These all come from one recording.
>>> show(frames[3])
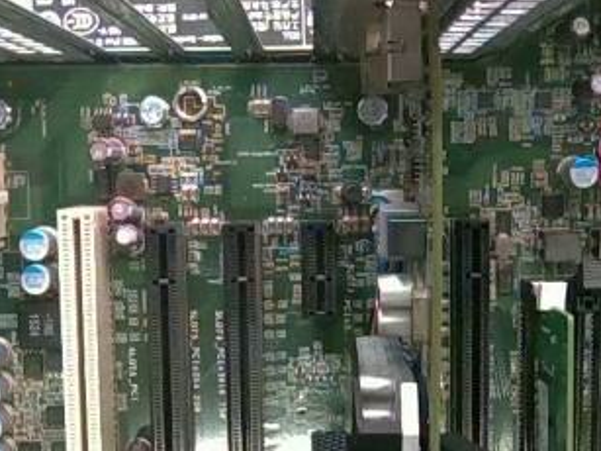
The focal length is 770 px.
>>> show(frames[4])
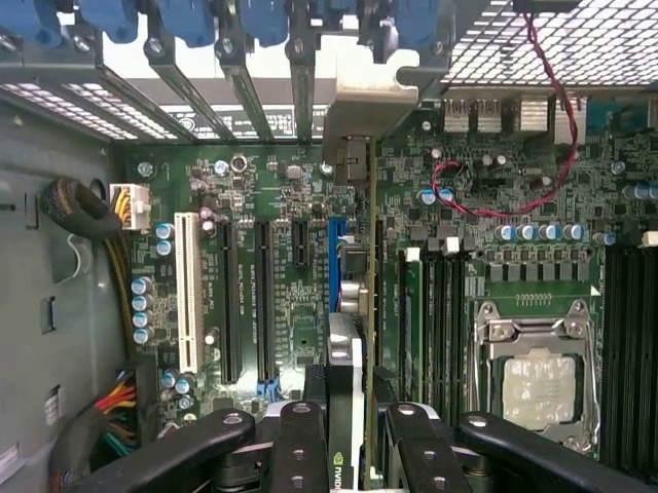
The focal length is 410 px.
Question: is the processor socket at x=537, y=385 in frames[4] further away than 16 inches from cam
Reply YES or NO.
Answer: NO

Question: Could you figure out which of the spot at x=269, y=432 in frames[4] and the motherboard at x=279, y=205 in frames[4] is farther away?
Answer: the motherboard at x=279, y=205 in frames[4]

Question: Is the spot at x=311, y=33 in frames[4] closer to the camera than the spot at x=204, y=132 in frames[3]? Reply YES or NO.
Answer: YES

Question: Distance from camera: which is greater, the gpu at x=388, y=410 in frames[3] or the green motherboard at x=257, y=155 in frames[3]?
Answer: the green motherboard

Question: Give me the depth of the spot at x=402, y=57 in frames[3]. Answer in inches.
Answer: about 5.2 inches

